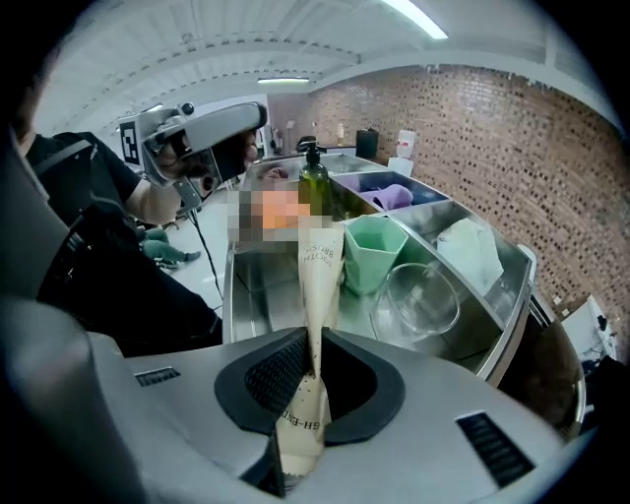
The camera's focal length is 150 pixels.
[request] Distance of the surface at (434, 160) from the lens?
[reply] ~2.17 m
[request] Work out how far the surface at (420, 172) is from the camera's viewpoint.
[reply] ~2.56 m
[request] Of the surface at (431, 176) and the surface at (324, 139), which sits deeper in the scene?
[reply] the surface at (324, 139)
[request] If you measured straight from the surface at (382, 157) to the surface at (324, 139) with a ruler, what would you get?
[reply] ~3.03 m
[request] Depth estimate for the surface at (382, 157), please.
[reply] ~3.28 m
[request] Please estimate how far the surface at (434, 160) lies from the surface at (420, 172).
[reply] ~0.41 m
